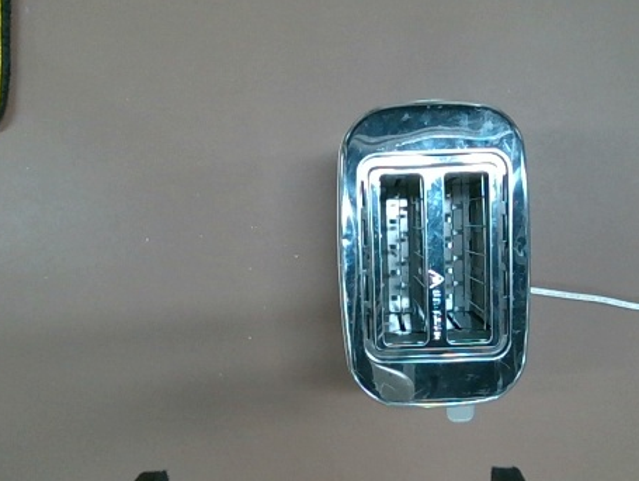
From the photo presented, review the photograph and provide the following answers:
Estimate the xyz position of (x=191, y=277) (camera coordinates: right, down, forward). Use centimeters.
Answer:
(-14.7, 4.4, 64.3)

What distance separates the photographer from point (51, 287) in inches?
25.98

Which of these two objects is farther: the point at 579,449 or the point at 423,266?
the point at 579,449

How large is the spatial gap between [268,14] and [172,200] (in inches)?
9.20

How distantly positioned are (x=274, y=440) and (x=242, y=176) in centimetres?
31.3

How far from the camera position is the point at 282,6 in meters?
0.62

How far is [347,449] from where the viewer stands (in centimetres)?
63.3

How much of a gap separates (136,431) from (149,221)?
252 millimetres

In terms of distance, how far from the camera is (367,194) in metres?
0.44

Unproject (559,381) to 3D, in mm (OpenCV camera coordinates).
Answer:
(281, 165, 604)

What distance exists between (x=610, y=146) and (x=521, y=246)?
0.25 m

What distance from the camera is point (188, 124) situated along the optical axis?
639mm

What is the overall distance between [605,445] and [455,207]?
1.153 feet

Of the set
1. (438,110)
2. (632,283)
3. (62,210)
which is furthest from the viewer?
(62,210)

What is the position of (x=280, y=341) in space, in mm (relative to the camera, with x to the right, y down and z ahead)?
(-45, 118, 635)

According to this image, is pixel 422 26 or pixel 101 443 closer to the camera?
pixel 422 26

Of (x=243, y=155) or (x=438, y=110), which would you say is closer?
(x=438, y=110)

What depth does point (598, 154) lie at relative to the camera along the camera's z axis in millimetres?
591

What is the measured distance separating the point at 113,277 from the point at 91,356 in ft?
0.32

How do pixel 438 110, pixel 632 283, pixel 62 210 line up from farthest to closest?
pixel 62 210 > pixel 632 283 > pixel 438 110

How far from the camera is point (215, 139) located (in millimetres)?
636

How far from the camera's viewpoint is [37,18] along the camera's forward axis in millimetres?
654

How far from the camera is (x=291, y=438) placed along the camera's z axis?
63.9 centimetres
